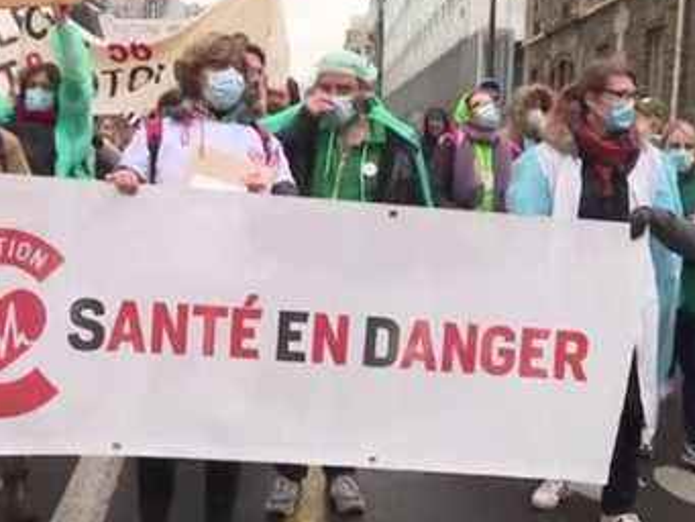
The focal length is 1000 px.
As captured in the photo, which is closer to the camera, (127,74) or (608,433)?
(608,433)

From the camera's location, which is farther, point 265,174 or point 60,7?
point 60,7

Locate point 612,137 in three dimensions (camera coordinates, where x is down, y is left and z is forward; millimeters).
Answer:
(-465, -1005, 3755)

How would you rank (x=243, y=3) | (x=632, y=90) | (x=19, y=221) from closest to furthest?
(x=19, y=221)
(x=632, y=90)
(x=243, y=3)

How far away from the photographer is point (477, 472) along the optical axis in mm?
3057

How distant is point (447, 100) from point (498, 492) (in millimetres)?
54612

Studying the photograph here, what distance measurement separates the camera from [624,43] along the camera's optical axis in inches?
873

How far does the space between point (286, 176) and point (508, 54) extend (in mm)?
38584

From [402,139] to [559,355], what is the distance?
1.39 meters

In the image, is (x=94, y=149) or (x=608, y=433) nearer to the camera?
(x=608, y=433)

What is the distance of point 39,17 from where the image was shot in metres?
6.61

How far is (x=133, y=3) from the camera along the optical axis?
58.8 ft

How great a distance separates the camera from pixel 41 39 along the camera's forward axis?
6515mm

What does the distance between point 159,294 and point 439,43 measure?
65980 mm

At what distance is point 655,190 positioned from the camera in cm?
385

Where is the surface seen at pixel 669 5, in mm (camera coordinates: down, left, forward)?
(-4872, -6157, 18995)

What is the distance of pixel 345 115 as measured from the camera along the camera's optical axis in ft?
13.0

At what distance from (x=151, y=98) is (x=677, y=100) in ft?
42.5

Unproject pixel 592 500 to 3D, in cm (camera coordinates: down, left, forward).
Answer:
(109, -112, 446)

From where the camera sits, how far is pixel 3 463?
4.16 meters

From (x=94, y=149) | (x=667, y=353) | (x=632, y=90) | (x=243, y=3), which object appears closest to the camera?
(x=632, y=90)

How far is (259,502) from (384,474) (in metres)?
0.72

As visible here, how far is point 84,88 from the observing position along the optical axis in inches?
193
